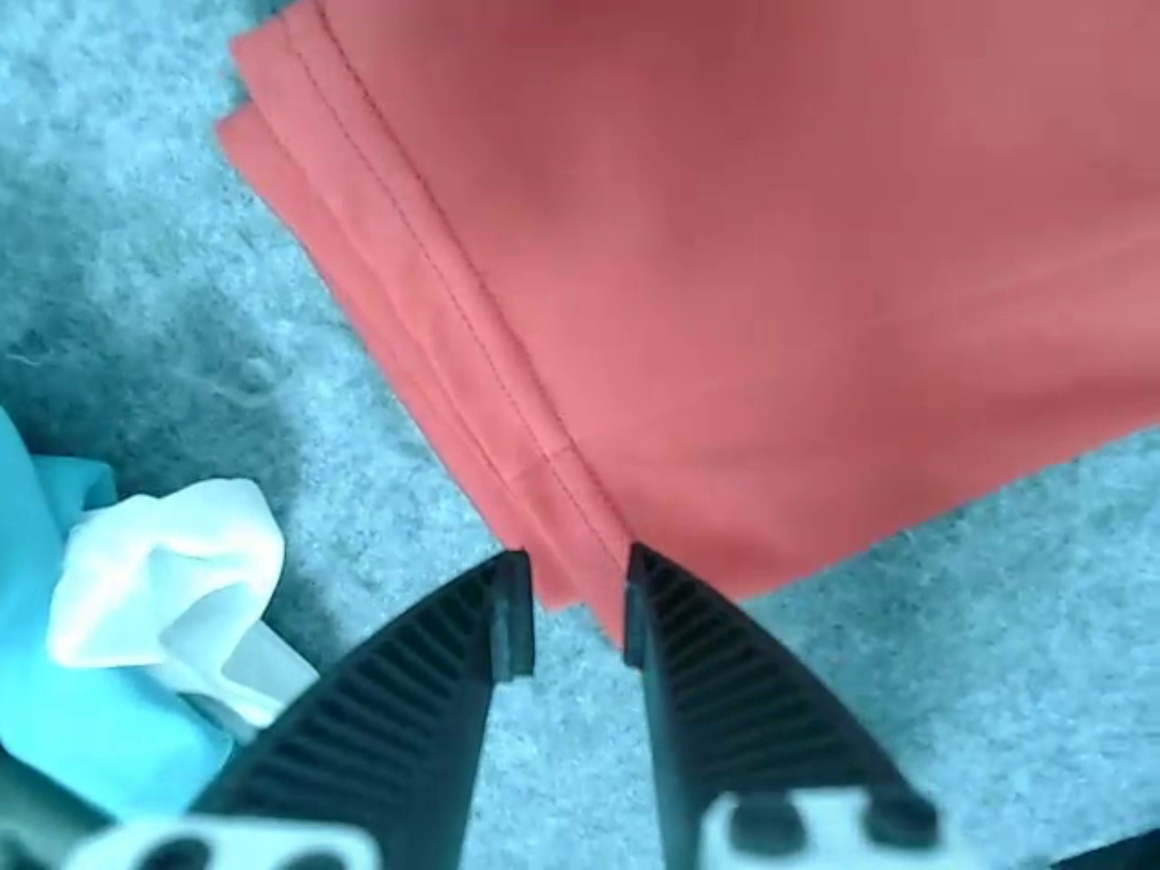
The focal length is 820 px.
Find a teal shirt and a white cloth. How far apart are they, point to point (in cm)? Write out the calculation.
Teal shirt: at (106, 733), depth ≈ 15.0 cm
White cloth: at (167, 584), depth ≈ 16.1 cm
Gap in the image plane ≈ 2.6 cm
Depth gap = 16.1 - 15.0 = 1.1 cm
Distance = √(gap in the image plane² + depth gap²) = √(2.6² + 1.1²) = 2.8 cm
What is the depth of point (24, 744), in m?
0.145
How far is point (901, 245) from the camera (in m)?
0.174
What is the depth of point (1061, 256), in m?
0.176
